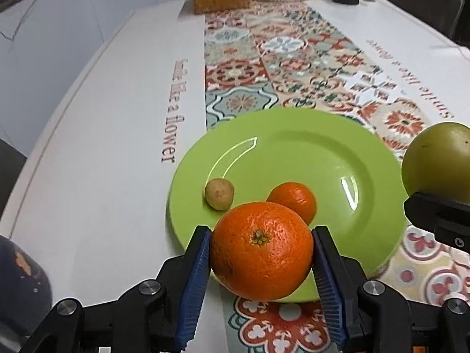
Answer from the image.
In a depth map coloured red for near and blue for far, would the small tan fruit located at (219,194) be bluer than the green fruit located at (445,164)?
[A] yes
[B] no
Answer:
[A]
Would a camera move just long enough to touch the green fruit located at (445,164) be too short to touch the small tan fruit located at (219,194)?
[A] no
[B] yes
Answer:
[B]
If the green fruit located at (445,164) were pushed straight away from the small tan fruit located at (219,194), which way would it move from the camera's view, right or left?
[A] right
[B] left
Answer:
[A]
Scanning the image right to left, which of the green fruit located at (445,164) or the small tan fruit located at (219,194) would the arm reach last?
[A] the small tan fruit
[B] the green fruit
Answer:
[A]
